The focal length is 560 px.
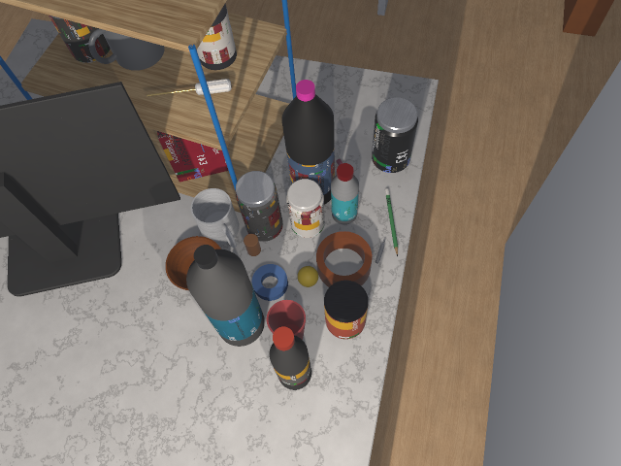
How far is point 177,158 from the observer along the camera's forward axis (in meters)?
1.090

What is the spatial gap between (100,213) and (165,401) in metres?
0.359

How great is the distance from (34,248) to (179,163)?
1.014 ft

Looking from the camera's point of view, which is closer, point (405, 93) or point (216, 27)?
point (216, 27)

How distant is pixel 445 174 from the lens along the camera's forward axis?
202.1cm

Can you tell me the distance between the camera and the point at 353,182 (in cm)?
100.3

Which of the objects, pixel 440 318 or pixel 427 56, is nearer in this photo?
pixel 440 318

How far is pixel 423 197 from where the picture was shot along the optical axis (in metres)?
1.984

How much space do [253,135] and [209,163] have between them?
5.19 inches

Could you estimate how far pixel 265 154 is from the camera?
1182 mm

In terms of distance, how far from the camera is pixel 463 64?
224.0 cm

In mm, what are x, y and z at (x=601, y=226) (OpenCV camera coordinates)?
(540, -12, 1044)

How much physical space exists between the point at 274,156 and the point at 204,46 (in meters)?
0.308

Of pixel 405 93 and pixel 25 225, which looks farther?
pixel 405 93

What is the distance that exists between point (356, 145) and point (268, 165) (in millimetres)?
193

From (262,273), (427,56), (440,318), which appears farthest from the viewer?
(427,56)

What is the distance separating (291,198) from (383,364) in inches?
13.23

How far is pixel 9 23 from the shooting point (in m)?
2.458

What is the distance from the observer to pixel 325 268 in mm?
1024

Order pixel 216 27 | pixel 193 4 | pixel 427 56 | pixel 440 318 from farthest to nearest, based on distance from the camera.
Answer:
1. pixel 427 56
2. pixel 440 318
3. pixel 216 27
4. pixel 193 4

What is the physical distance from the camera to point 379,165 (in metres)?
1.148

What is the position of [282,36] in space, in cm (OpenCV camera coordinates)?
(-5.1, -35.9, 102.7)

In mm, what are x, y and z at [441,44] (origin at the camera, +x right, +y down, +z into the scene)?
(532, -770, 2292)
